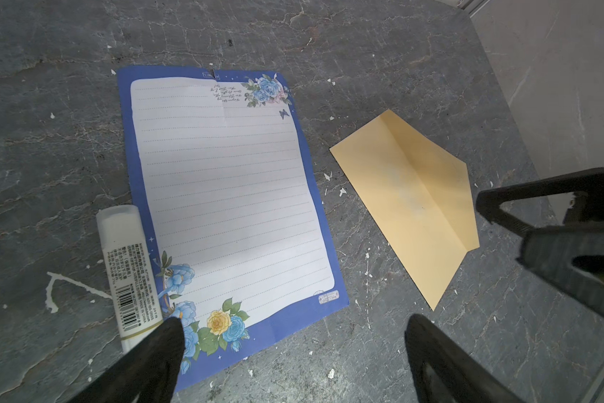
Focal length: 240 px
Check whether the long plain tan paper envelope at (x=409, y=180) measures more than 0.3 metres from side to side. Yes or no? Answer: No.
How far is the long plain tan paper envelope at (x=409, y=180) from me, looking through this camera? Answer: 33.2 centimetres.
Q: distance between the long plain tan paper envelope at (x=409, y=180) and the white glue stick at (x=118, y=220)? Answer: 32.8 centimetres.
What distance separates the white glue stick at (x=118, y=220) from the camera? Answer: 16.5 centimetres.
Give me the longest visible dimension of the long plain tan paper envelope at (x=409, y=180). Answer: 21.9 centimetres.
